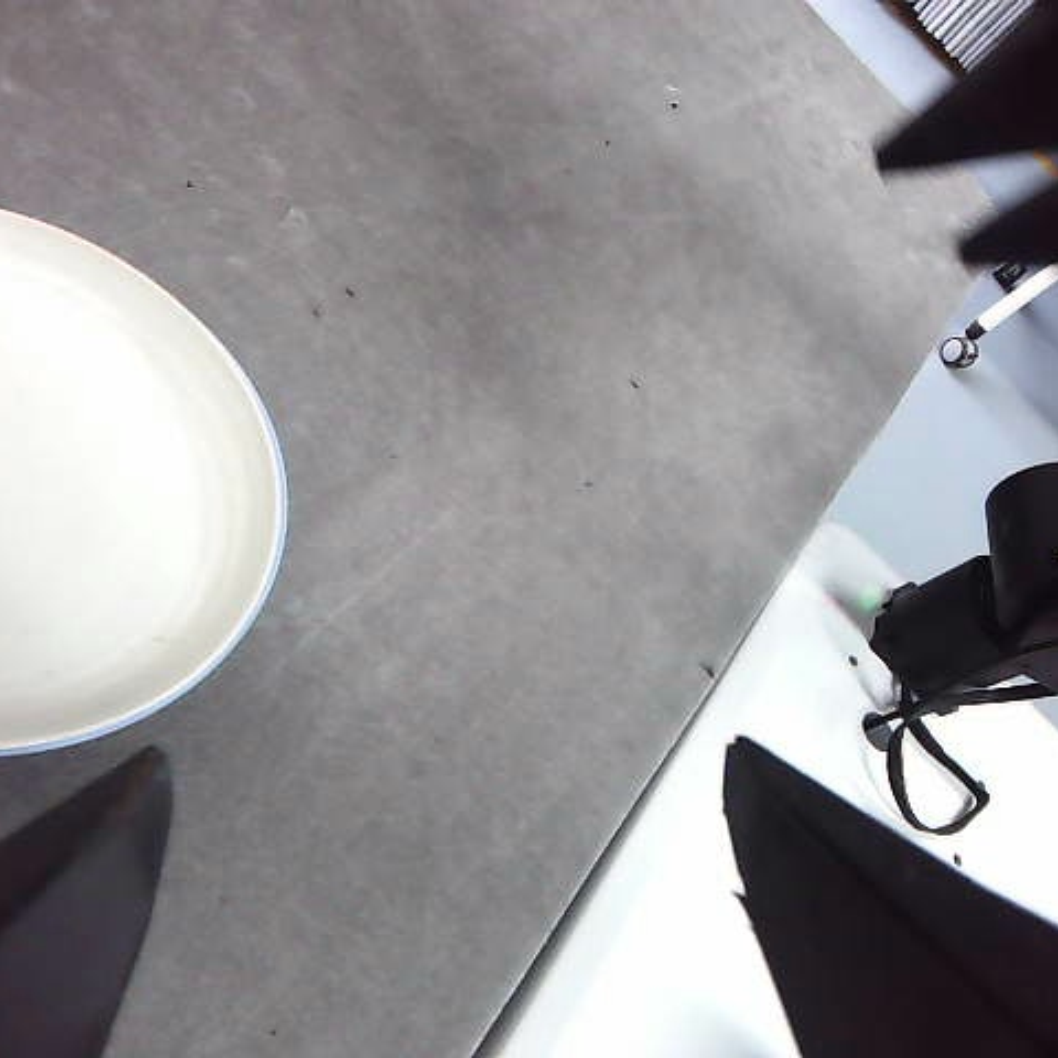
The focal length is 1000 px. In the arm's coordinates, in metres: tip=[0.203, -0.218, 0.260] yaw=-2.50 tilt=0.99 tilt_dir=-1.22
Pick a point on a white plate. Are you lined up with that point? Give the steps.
White plate: at (9, 497)
Spot straight below the gripper: (147, 1018)
Error right in the image ≈ -0.074 m
Error up in the image ≈ 0.154 m
Image right, in the arm's axes = (cos(yaw), sin(yaw)) = (cos(-2.50), sin(-2.50)) = (-0.801, -0.598)
Image up, in the arm's axes = (-sin(yaw), cos(yaw)) = (0.598, -0.801)
Move = error right · image right + error up · image up = -0.074 · (-0.801, -0.598) + 0.154 · (0.598, -0.801) = (0.151, -0.079) m
Goal = tip + move = (0.203, -0.218) + (0.151, -0.079) = (0.354, -0.297) m
Length of the move = √(0.151² + (-0.079)²) = 0.170 m
Lined up (within 0.02 m)? 0.170 ≥ 0.02, so no
